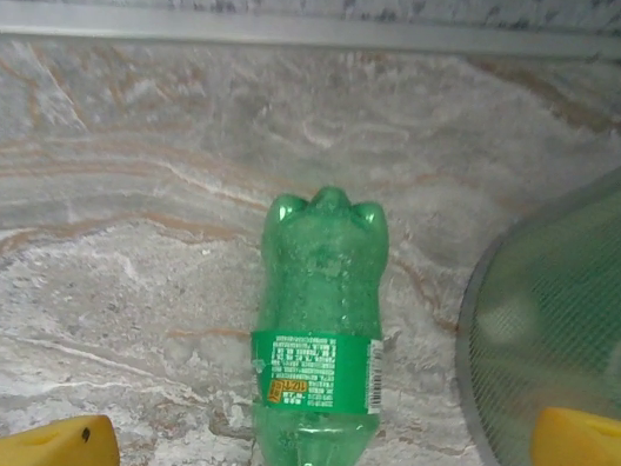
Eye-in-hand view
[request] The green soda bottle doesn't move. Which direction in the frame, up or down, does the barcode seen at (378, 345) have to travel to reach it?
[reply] up
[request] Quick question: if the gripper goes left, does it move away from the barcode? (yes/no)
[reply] yes
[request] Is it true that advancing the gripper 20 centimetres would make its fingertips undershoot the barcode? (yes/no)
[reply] no
